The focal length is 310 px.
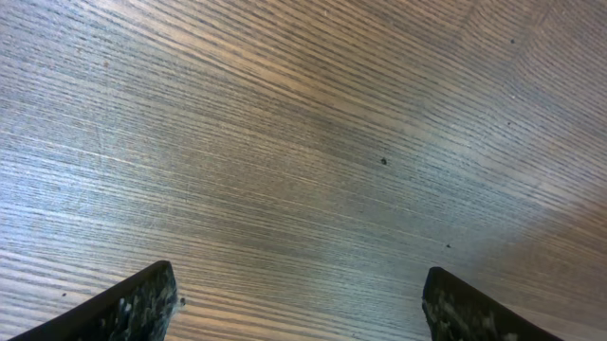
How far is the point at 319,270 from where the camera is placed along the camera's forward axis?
0.19 metres

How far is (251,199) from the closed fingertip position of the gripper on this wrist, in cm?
7.6

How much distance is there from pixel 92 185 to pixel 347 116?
0.421ft

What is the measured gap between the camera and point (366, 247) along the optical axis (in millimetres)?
189

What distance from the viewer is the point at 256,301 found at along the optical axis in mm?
191

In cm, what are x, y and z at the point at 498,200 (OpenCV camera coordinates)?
(12.3, 1.8, 19.4)

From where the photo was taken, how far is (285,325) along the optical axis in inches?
7.96

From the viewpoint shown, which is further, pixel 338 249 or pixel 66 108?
pixel 338 249

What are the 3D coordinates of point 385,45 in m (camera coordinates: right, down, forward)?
(0.038, -0.060, 0.146)

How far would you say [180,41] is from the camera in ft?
0.43

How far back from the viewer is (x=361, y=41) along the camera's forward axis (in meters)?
0.14

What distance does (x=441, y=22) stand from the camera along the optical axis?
0.15 meters

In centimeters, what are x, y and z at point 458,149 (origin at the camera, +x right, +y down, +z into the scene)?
(8.7, -1.3, 17.4)

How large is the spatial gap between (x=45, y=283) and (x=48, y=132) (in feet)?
0.28

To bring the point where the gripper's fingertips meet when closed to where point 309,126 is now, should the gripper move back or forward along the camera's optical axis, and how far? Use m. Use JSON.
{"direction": "forward", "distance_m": 0.059}

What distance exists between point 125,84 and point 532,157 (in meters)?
0.23

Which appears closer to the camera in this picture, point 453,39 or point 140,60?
point 140,60

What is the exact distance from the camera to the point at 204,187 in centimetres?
15.6

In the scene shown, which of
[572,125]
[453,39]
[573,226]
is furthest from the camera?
[573,226]

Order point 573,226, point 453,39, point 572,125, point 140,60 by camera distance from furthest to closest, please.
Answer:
point 573,226 > point 572,125 > point 453,39 > point 140,60

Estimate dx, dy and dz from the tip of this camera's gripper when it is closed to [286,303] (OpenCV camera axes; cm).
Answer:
(-1.0, 5.0, 10.0)

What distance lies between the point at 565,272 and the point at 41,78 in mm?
347

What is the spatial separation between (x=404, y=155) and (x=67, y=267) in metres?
0.19

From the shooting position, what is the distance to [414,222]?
0.19 metres

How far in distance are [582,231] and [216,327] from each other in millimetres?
262

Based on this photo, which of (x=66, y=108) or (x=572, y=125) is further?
(x=572, y=125)

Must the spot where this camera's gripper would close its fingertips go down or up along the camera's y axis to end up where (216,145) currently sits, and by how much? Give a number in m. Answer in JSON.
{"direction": "up", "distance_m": 0.046}
